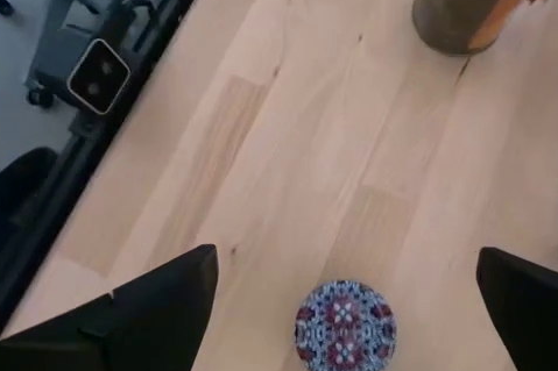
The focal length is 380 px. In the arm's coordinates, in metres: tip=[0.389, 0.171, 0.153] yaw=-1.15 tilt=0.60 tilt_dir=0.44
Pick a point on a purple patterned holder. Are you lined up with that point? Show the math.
Purple patterned holder: pixel (345, 329)
Going straight down, the gripper lands at: (335, 279)
Offset right in the picture ≈ 0.006 m
Offset up in the picture ≈ -0.029 m
Picture right, in the arm's axes = (cos(yaw), sin(yaw)) = (cos(-1.15), sin(-1.15)) = (0.408, -0.913)
Picture up, in the arm's axes = (-sin(yaw), cos(yaw)) = (0.913, 0.408)
Move = offset right × picture right + offset up × picture up = 0.006 × (0.408, -0.913) + (-0.029) × (0.913, 0.408) = (-0.024, -0.017) m
Target = tip + move = (0.389, 0.171) + (-0.024, -0.017) = (0.365, 0.154) m
Distance to move = √((-0.024)² + (-0.017)²) = 0.029 m
Lined up (within 0.02 m)? 0.029 ≥ 0.02, so no
